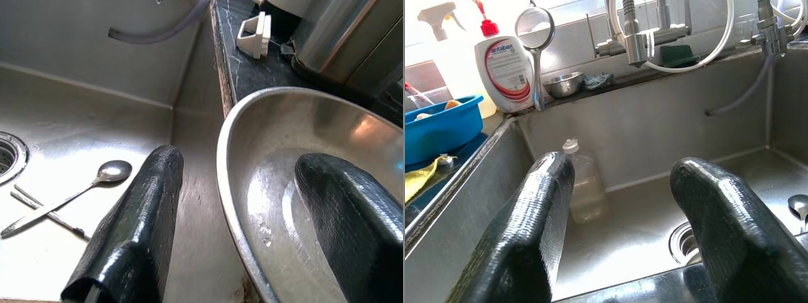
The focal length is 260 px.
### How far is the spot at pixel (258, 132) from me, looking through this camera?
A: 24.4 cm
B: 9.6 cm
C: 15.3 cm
C

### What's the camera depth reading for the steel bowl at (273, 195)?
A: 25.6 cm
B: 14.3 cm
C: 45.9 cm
B

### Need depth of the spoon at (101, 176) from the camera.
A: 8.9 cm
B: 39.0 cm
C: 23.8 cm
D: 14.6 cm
B

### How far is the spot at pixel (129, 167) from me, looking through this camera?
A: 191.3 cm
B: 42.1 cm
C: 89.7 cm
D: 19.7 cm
B

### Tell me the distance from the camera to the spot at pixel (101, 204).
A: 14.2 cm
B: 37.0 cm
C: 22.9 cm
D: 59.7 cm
B

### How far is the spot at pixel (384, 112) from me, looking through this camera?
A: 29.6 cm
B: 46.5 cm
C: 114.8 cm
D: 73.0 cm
A

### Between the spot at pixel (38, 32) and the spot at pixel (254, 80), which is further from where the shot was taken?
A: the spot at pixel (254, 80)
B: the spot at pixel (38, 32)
B

